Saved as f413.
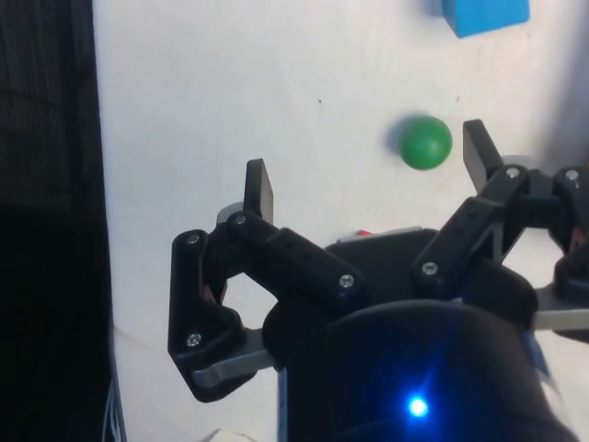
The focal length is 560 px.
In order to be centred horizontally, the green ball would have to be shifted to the left.
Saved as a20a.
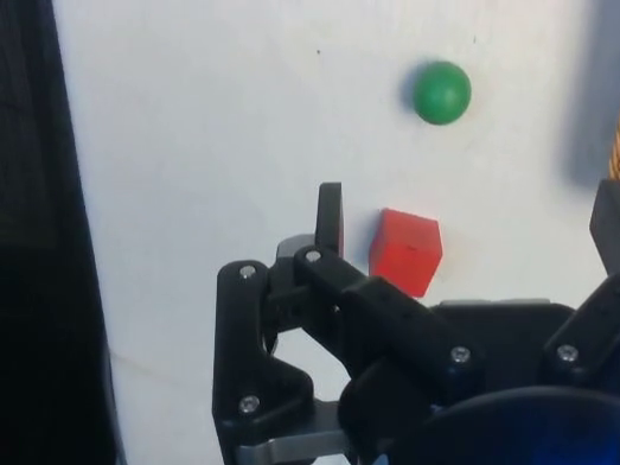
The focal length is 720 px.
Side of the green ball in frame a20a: right.
